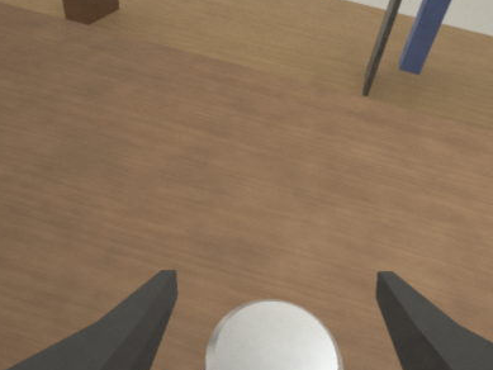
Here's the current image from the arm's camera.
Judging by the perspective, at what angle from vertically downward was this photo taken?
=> 50°
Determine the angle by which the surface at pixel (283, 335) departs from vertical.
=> 90°
